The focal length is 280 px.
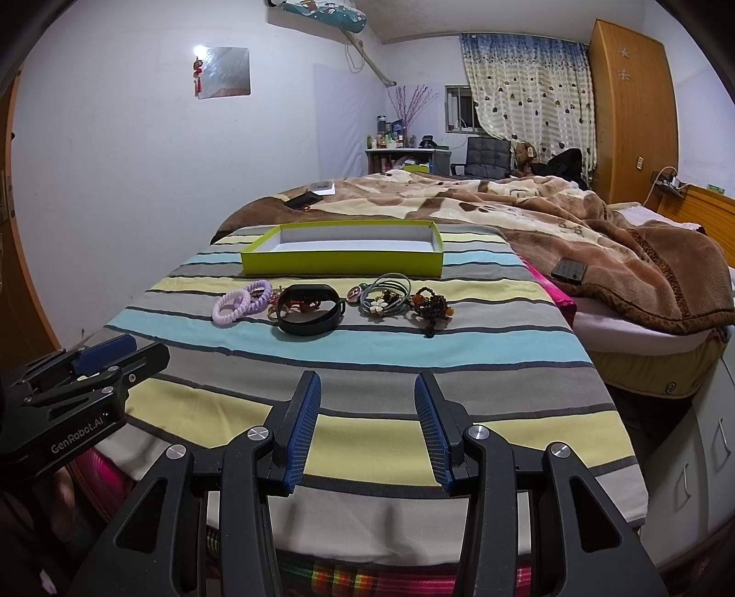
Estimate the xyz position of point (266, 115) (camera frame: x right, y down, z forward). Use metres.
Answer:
(-0.682, -1.324, 1.520)

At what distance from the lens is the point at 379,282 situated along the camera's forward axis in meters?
0.33

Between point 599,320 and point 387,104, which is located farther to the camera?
point 387,104

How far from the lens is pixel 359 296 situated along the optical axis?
0.974 feet

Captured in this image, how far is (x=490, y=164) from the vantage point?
2159 millimetres

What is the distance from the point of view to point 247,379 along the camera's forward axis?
20.4 cm

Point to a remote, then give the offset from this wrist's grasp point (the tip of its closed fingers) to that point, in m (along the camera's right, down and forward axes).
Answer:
(570,270), offset (0.476, -0.125, 0.402)

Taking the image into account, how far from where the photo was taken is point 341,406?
0.595 feet

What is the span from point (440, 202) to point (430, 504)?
1014 mm

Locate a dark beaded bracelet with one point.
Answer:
(432, 309)

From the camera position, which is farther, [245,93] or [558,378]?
[245,93]

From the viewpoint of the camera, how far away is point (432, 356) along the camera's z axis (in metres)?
0.22

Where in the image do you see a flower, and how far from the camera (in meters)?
(385, 294), 0.281 meters

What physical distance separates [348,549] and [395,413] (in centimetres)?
9.3

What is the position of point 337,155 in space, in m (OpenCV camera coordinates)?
(-0.246, -1.349, 2.234)

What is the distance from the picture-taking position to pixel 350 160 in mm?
2387

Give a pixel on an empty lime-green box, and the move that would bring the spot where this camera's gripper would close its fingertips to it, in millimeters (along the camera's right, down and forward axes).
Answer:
[342, 261], offset (-30, -96, 226)

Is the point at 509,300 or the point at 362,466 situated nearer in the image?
the point at 362,466

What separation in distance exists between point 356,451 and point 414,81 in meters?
3.28

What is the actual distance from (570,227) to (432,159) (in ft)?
6.07

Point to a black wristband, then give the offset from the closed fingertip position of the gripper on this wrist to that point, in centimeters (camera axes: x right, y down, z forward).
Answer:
(311,310), offset (-5.8, -3.4, 16.5)

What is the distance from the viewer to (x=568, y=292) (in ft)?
1.57
